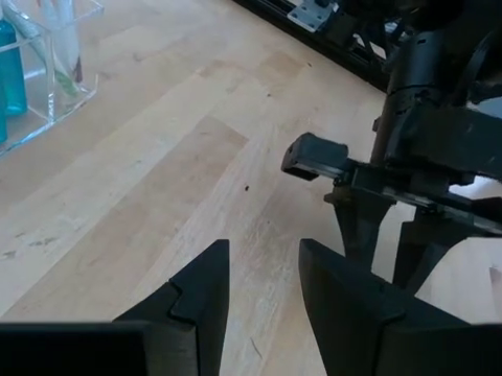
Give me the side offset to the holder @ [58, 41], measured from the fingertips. Left: 136 millimetres.
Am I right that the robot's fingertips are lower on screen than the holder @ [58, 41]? Yes.
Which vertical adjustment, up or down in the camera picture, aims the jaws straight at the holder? Up.
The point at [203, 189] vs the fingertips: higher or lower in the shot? Higher.
